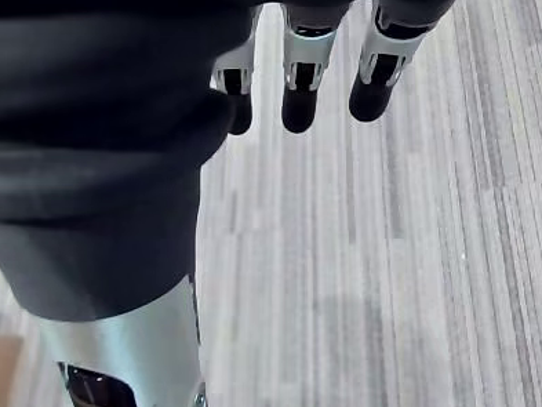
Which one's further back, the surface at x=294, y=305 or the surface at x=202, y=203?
the surface at x=202, y=203
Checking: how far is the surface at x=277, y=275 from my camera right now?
around 73.1 cm
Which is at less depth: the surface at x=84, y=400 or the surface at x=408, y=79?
the surface at x=84, y=400
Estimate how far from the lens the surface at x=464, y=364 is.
around 55.5 cm
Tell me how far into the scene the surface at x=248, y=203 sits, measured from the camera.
around 81.9 cm
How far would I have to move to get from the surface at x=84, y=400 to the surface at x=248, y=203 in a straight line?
around 74.6 cm
